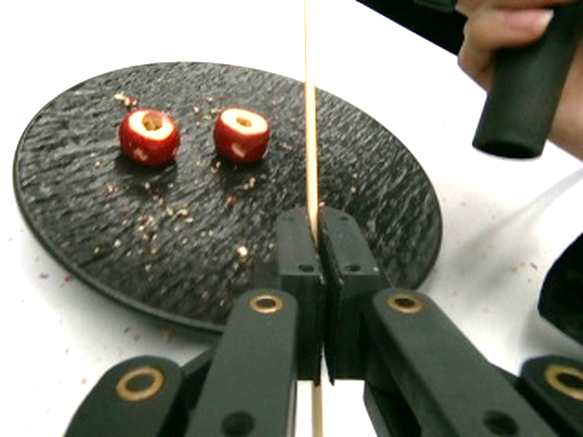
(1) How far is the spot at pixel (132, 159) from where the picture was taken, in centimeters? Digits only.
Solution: 19.4
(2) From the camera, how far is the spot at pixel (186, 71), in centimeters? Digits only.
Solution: 25.8
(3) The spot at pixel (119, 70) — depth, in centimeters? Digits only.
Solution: 23.3
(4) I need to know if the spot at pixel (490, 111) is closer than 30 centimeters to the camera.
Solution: yes
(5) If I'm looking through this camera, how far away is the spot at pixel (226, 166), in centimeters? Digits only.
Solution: 21.5
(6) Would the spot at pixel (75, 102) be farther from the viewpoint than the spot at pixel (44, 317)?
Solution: yes
